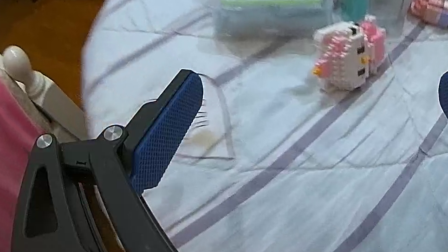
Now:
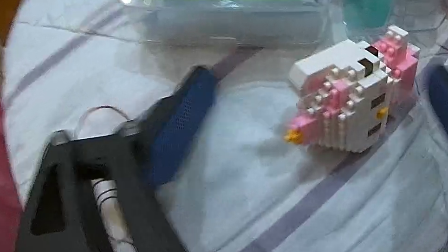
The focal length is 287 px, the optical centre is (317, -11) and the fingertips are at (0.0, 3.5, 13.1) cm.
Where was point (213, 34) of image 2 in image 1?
[265, 27]
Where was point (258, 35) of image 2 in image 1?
[291, 28]
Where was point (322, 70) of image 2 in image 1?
[330, 32]
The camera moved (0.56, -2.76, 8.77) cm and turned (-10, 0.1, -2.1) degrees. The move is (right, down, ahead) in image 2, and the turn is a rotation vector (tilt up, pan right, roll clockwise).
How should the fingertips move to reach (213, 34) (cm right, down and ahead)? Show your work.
Match in image 1: (265, 27)
Lens distortion: small
With the camera's turn undone = (265, 27) rotated by (10, -0.1, 2.1) degrees = (264, -25)
Disparity in y = -25 − 34 = -59 px
Pixels from centre = -25 − (-11) = -14 px
Depth = (focal length × move down − pixels from centre × move ahead) / disparity = (287 × (-2.76) − (-14) × 8.77) / (-59) = (-792.12 − (-122.78)) / (-59) = -669.34 / (-59) = 11.3 cm
Right of the camera ≈ -4.4 cm
Down from the camera ≈ 1.9 cm
Offset = (right, down, depth) − fingertips = (-4.4, 1.9, 11.3) − (0.0, 3.5, 13.1) = (-4.4, -1.6, -1.8) cm
Between the fingers? no
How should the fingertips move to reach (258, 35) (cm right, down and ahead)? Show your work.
Match in image 1: (291, 28)
Lens distortion: small
With the camera's turn undone = (291, 28) rotated by (10, -0.1, 2.1) degrees = (290, -23)
Disparity in y = -23 − 35 = -58 px
Pixels from centre = -23 − (-11) = -12 px
Depth = (focal length × move down − pixels from centre × move ahead) / disparity = (287 × (-2.76) − (-12) × 8.77) / (-58) = (-792.12 − (-105.24)) / (-58) = -686.88 / (-58) = 11.8 cm
Right of the camera = (x − centre x) × depth / focal length = (258 − 317) × 11.8 / 287 = -2.4 cm
Down from the camera = (y − centre y) × depth / focal length = (35 − (-11)) × 11.8 / 287 = 1.9 cm
Offset = (right, down, depth) − fingertips = (-2.4, 1.9, 11.8) − (0.0, 3.5, 13.1) = (-2.4, -1.6, -1.3) cm
Between the fingers? no
